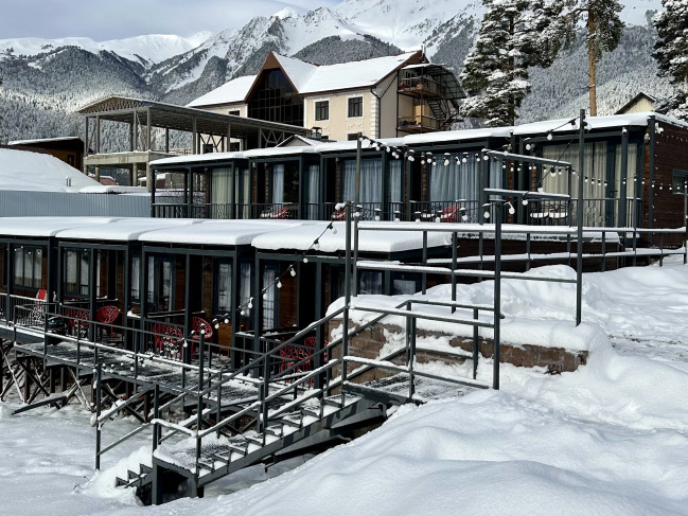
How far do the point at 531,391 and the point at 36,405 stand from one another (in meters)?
14.6

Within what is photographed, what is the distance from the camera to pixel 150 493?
943 centimetres

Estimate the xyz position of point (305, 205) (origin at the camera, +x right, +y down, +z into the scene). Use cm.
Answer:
(-148, -210, 2501)

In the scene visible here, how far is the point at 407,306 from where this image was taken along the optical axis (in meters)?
8.63

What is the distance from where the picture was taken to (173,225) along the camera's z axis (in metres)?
19.3

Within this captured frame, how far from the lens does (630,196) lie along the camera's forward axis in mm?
17908

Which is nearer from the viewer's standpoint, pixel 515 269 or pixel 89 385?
pixel 515 269

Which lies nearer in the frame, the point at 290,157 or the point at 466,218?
the point at 466,218

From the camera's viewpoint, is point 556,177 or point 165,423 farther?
point 556,177

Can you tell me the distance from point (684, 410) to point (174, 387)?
34.1 feet

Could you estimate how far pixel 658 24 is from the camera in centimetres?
3910

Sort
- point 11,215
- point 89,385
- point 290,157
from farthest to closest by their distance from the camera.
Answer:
point 11,215, point 290,157, point 89,385

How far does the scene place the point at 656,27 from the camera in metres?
39.7

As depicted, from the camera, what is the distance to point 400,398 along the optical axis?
7.36m

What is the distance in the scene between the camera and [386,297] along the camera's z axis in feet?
30.8

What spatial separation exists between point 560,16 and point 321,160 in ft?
68.8

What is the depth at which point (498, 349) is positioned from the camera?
7.00 metres

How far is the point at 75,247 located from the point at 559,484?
18.1 metres

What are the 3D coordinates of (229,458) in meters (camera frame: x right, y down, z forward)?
(-1.49, 2.62, 8.51)

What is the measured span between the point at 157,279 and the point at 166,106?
61.9 feet

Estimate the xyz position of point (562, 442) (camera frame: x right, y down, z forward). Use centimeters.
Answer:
(179, 150, 517)

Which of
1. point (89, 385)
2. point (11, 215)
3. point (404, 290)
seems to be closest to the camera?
point (404, 290)

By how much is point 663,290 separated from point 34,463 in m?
13.4
